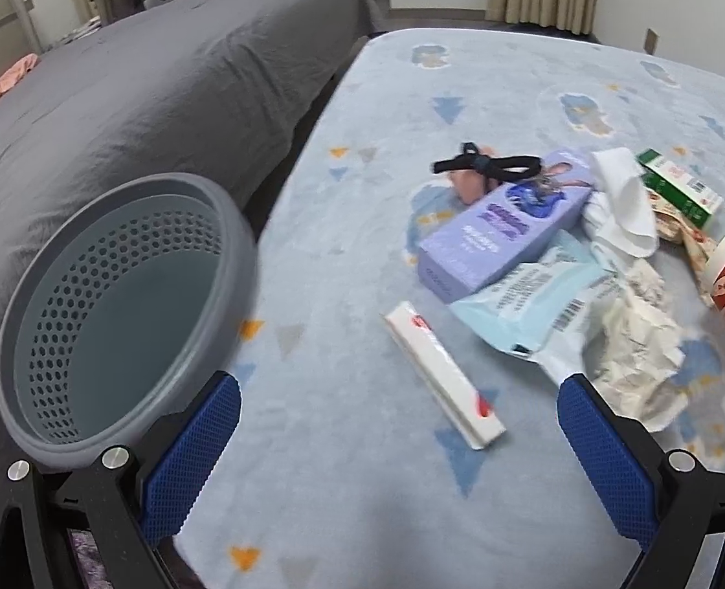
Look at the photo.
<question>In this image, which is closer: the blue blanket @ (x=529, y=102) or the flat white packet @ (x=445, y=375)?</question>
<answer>The flat white packet.</answer>
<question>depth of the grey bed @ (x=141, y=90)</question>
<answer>Roughly 47.1 cm.</answer>
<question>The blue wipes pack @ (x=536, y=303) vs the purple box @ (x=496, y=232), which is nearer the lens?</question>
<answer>The blue wipes pack.</answer>
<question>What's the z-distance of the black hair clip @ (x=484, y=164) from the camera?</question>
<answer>Roughly 24.3 cm.</answer>
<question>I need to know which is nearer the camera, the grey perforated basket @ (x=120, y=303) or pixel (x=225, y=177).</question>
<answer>The grey perforated basket @ (x=120, y=303).</answer>
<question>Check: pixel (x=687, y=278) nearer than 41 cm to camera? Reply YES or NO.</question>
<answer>YES.</answer>
